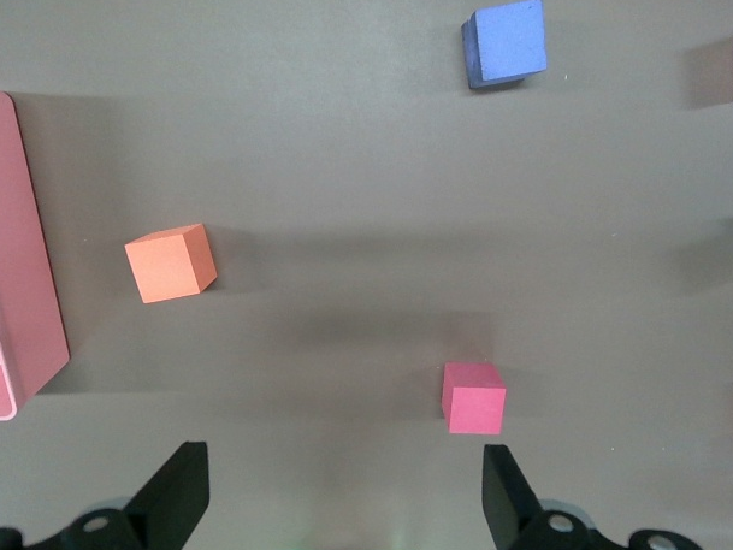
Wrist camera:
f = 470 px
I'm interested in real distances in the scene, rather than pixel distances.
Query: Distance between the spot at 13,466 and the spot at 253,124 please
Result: Taking depth into account, the spot at 13,466 and the spot at 253,124 are 53.5 cm apart.
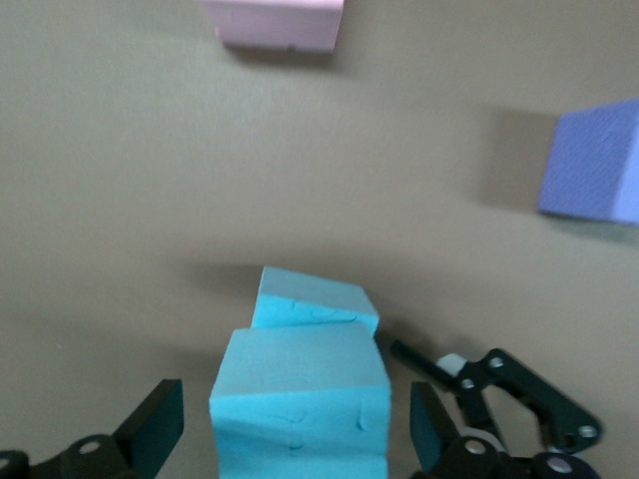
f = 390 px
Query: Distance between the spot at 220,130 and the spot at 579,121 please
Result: Taking depth into account, the spot at 220,130 and the spot at 579,121 are 20.2 cm apart.
